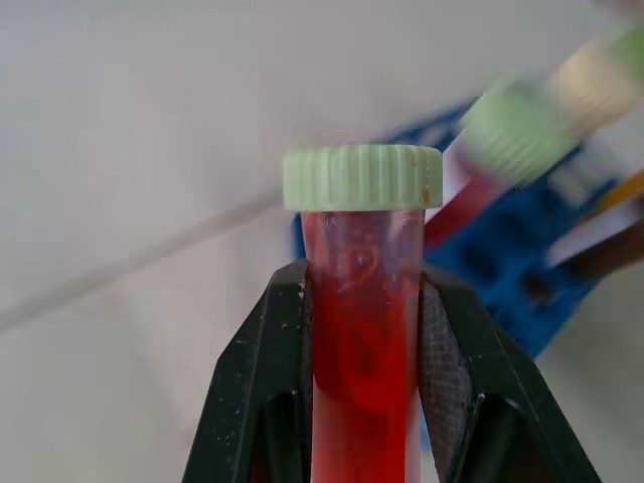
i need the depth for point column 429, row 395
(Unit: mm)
83
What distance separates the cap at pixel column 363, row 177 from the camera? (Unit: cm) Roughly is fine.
8
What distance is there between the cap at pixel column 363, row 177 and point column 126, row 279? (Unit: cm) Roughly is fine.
15
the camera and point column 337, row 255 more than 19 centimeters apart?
no
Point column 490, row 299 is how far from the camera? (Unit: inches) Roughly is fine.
8
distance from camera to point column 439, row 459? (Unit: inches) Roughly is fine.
3
